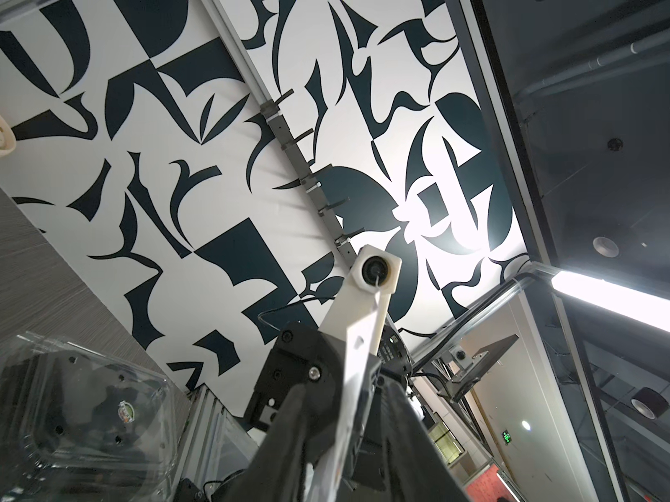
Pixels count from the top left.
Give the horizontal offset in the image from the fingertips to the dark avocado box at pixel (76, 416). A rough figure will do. Left 265 mm.
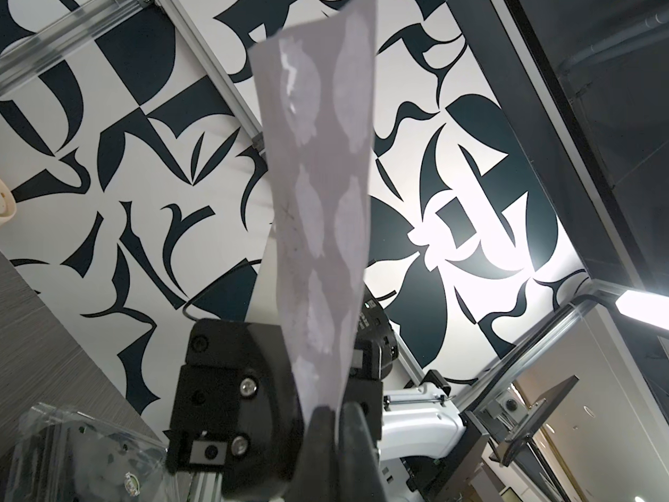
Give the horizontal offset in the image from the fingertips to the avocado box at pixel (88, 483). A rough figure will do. Left 247 mm.
